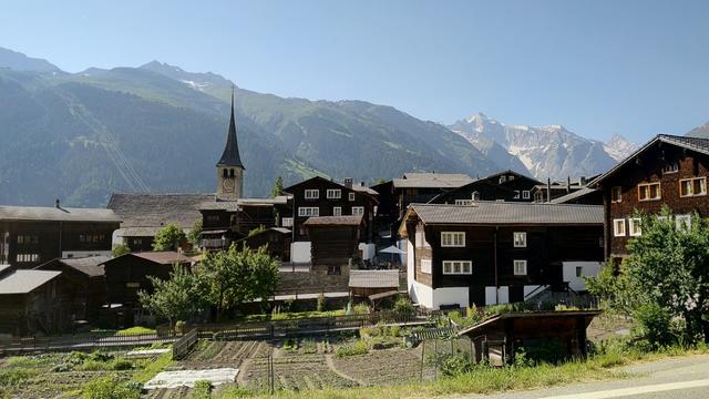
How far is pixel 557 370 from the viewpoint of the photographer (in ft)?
41.8

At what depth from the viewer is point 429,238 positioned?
3644cm

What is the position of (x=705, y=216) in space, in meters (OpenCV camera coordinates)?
(21.11, 1.03, 27.03)

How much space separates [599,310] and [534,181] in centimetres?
5475

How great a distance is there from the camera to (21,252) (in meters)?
57.9

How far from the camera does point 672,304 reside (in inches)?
671

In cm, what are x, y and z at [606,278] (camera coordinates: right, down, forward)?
(1525, 479, 2717)

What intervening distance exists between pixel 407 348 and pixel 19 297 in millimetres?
30428

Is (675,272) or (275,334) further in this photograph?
(275,334)

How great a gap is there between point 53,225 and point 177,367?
4558 centimetres

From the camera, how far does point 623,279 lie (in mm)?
19375

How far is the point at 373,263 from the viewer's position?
53719mm

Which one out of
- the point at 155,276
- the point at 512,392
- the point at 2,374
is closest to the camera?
the point at 512,392

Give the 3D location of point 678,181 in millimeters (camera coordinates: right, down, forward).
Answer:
(21006, -1185, 29109)

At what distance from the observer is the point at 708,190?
2708 cm

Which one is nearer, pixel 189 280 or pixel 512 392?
pixel 512 392

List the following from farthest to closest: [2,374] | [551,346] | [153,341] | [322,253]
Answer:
1. [322,253]
2. [153,341]
3. [2,374]
4. [551,346]

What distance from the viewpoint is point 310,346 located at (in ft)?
99.9

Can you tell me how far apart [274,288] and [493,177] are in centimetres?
3998

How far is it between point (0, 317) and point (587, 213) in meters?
49.4

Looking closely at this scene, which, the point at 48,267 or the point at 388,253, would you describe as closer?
the point at 48,267

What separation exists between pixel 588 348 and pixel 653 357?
491 cm

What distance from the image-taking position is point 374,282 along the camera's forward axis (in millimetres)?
41031
